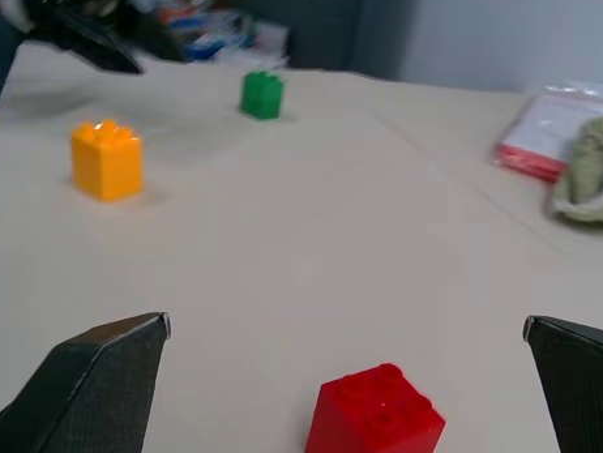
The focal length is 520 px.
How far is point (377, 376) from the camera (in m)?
0.18
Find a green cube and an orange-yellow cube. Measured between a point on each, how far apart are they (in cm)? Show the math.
Green cube: pixel (262, 93), depth ≈ 50.9 cm
Orange-yellow cube: pixel (106, 148), depth ≈ 30.4 cm
Offset across the image ≈ 13.0 cm
Depth offset = 50.9 - 30.4 = 20.5 cm
Straight-line distance = √(offset across the image² + depth offset²) = √(13.0² + 20.5²) = 24.3 cm
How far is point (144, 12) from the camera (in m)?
0.38
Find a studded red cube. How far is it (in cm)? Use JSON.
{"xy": [376, 430], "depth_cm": 16.2}
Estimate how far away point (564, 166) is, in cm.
51.8
